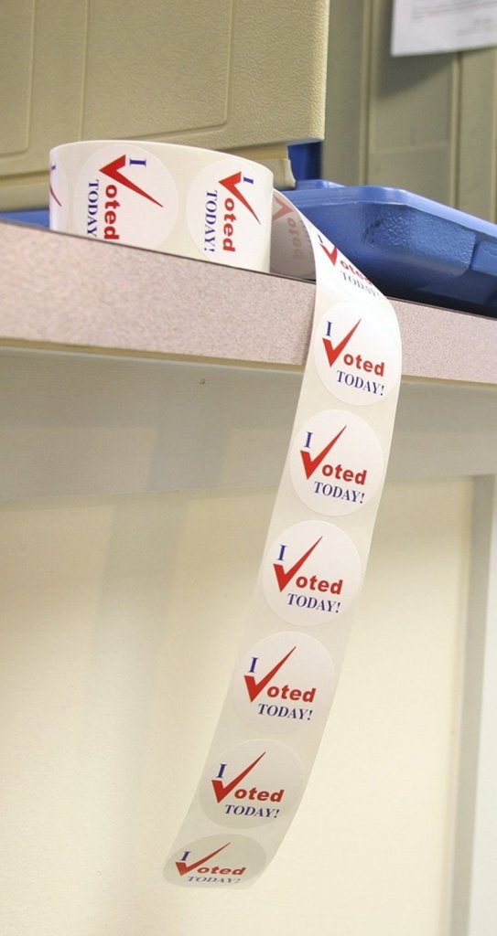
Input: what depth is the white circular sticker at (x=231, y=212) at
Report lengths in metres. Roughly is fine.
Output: approx. 0.73 m
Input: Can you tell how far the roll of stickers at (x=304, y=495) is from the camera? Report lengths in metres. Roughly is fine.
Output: approx. 0.72 m
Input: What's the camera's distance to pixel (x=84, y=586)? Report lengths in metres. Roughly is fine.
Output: approx. 0.84 m
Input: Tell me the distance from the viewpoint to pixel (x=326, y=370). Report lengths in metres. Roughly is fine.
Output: approx. 0.71 m
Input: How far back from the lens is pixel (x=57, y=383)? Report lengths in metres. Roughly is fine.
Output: approx. 0.77 m
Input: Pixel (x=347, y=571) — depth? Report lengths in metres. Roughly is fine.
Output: approx. 0.74 m
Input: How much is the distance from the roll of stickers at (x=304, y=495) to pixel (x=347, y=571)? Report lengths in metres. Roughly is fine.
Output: approx. 0.05 m
